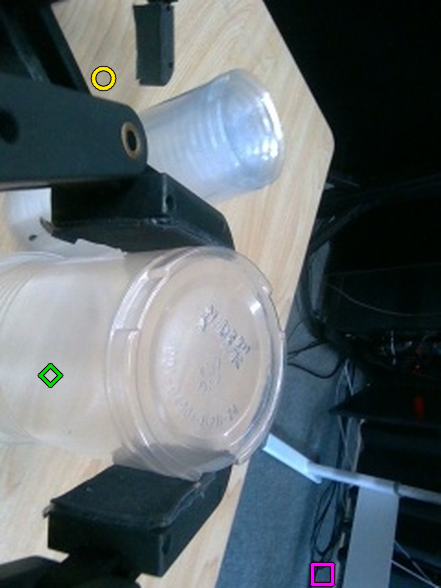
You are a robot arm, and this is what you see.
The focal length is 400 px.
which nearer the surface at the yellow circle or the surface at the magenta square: surface at the yellow circle
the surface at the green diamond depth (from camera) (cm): 8.4
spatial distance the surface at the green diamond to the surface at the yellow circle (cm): 32.8
